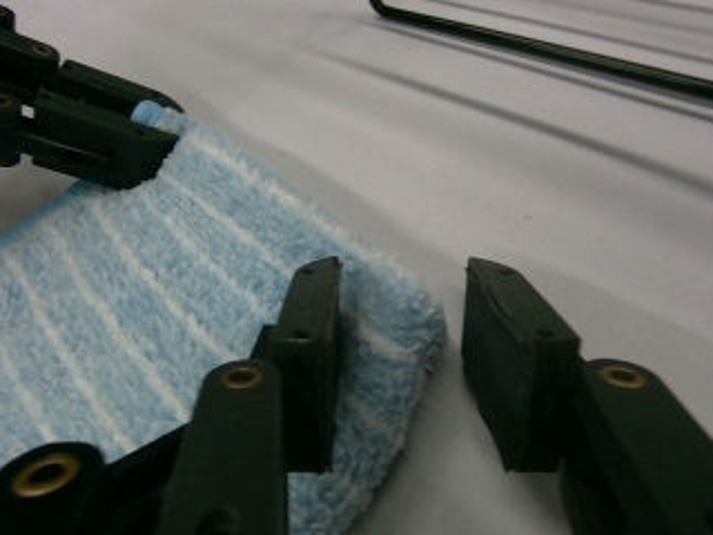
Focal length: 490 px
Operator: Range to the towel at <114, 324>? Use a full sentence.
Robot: Seen from the camera, the towel at <114, 324> lies at a depth of 4.7in.
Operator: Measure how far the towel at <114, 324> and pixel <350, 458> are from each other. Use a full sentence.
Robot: The towel at <114, 324> and pixel <350, 458> are 2.8in apart.
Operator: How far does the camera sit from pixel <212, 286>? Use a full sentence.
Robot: The distance between the lens and pixel <212, 286> is 4.6in.
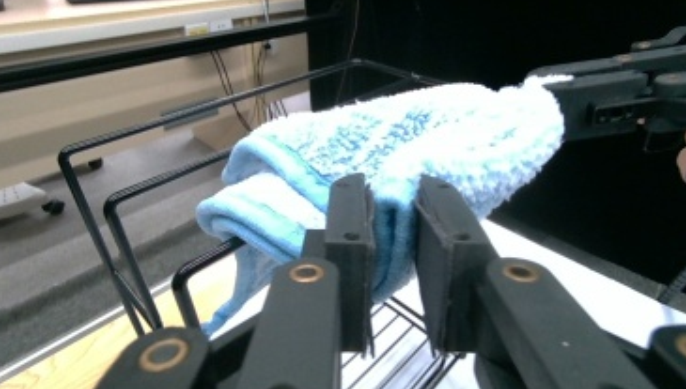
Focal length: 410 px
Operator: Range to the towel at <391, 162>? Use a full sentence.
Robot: Seen from the camera, the towel at <391, 162> lies at a depth of 4.2in.
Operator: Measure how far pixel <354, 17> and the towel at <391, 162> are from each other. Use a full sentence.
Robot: Pixel <354, 17> and the towel at <391, 162> are 51.7in apart.
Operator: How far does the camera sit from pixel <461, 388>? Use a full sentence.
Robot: The distance between the lens and pixel <461, 388> is 14.5in.
